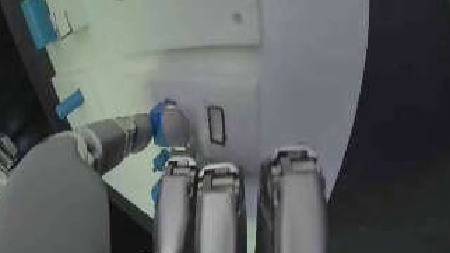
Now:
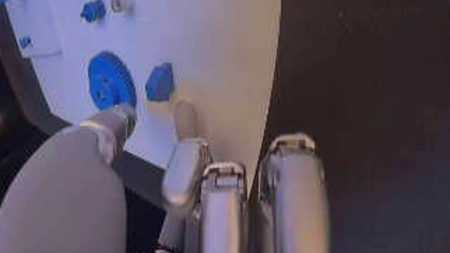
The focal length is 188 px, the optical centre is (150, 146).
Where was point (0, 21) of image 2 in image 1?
[45, 88]
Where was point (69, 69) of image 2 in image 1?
[128, 170]
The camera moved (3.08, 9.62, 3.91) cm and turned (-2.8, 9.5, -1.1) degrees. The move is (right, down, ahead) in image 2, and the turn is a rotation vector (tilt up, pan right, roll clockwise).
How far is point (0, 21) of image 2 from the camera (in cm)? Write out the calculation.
Match in image 1: (45, 88)
Lens distortion: too large to triangulate
Depth ≈ 32.7 cm
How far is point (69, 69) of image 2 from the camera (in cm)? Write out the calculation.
Match in image 1: (128, 170)
Lens distortion: too large to triangulate
Depth ≈ 23.0 cm
